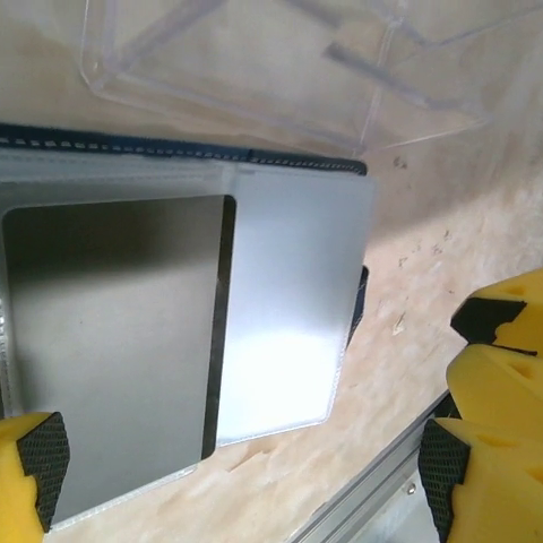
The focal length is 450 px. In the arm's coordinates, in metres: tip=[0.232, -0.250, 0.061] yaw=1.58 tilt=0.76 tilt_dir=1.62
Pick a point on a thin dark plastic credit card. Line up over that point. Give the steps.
Thin dark plastic credit card: pixel (112, 341)
Going straight down, the gripper lands at: (153, 366)
Error right in the picture ≈ -0.010 m
Error up in the picture ≈ 0.011 m
Picture right, in the arm's axes = (cos(yaw), sin(yaw)) = (cos(1.58), sin(1.58)) = (-0.009, 1.000)
Picture up, in the arm's axes = (-sin(yaw), cos(yaw)) = (-1.000, -0.009)
Move = error right × picture right + error up × picture up = -0.010 × (-0.009, 1.000) + 0.011 × (-1.000, -0.009) = (-0.011, -0.010) m
New position = tip + move = (0.232, -0.250) + (-0.011, -0.010) = (0.221, -0.260) m
Distance to move = √((-0.011)² + (-0.010)²) = 0.015 m
Lined up before the move (within 0.02 m)? 0.015 < 0.02, so yes
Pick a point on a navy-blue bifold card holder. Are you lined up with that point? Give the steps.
Navy-blue bifold card holder: pixel (294, 294)
Going straight down, the gripper lands at: (153, 366)
Error right in the picture ≈ 0.051 m
Error up in the picture ≈ 0.006 m
Picture right, in the arm's axes = (cos(yaw), sin(yaw)) = (cos(1.58), sin(1.58)) = (-0.009, 1.000)
Picture up, in the arm's axes = (-sin(yaw), cos(yaw)) = (-1.000, -0.009)
Move = error right × picture right + error up × picture up = 0.051 × (-0.009, 1.000) + 0.006 × (-1.000, -0.009) = (-0.006, 0.051) m
New position = tip + move = (0.232, -0.250) + (-0.006, 0.051) = (0.226, -0.199) m
Distance to move = √((-0.006)² + 0.051²) = 0.051 m
Lined up (within 0.02 m)? 0.051 ≥ 0.02, so no
